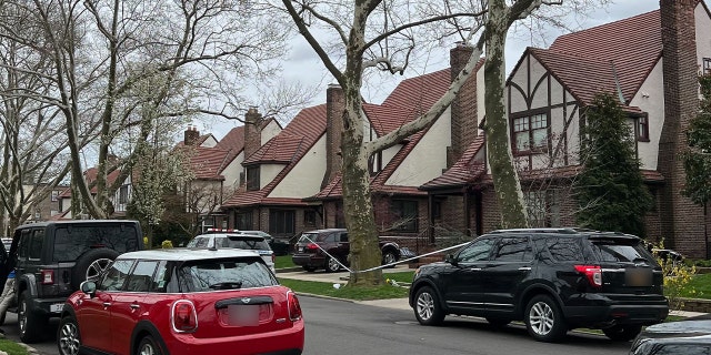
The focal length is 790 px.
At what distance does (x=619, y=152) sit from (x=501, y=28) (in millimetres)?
9161

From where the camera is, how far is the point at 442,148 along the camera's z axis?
38656mm

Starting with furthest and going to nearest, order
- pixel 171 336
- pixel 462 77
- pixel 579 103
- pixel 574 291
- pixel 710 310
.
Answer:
pixel 579 103, pixel 462 77, pixel 710 310, pixel 574 291, pixel 171 336

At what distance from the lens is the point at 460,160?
35062 mm

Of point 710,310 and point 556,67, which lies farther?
point 556,67

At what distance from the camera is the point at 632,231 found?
2533 centimetres

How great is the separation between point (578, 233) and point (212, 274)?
611cm

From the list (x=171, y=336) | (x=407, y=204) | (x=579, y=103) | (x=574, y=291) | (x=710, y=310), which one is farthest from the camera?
(x=407, y=204)

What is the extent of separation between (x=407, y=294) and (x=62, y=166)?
1300 inches

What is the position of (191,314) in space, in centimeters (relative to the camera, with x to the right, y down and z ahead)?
(-169, 141, 814)

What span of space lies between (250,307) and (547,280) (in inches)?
214

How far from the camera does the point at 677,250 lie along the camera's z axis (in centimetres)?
2816

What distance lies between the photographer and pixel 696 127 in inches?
929

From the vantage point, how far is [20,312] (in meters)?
13.0

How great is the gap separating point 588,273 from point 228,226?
41119 millimetres

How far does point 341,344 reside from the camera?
472 inches

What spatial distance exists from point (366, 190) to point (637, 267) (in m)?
10.8

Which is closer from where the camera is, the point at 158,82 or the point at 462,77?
the point at 462,77

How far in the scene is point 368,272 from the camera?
21.6 meters

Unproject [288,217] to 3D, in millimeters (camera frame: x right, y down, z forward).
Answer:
(-3949, 2382, 46500)

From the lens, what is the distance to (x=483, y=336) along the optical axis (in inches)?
513

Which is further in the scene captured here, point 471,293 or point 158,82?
point 158,82

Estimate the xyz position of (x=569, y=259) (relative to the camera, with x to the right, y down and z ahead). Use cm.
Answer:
(326, 124, 1205)
